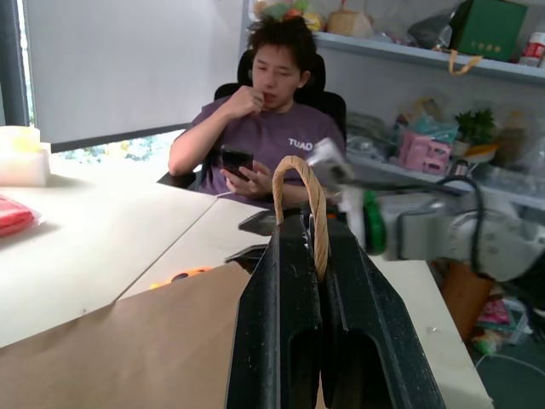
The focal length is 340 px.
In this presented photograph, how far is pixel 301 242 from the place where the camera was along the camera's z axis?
0.07 metres

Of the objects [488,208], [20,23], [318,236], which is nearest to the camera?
[318,236]

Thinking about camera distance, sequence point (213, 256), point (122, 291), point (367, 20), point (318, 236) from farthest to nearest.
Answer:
point (367, 20) > point (213, 256) > point (122, 291) > point (318, 236)

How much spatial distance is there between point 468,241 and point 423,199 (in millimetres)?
54

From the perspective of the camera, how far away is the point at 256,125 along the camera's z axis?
3.371ft

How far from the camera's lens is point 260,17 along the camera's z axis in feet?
4.52

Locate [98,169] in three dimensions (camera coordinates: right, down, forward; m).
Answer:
(-0.361, -0.074, 0.691)

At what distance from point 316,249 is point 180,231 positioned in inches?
19.12

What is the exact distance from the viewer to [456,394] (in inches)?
12.93

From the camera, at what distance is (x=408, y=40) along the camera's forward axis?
1330 millimetres

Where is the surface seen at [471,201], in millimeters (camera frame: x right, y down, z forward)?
(185, -3, 311)

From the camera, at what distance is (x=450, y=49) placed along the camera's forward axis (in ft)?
3.98

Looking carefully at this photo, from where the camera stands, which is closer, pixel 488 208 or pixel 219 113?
pixel 488 208

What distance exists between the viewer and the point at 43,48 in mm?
830

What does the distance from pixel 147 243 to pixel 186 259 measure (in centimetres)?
6.6

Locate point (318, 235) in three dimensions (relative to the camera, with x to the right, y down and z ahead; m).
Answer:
(0.010, 0.007, 0.073)

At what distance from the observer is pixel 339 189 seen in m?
0.32

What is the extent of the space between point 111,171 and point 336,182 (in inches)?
21.43

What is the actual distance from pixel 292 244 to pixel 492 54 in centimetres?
144.2

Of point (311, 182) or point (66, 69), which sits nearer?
point (311, 182)

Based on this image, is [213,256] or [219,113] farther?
[219,113]

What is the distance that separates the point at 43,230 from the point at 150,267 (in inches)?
6.45

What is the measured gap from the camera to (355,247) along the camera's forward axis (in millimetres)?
74
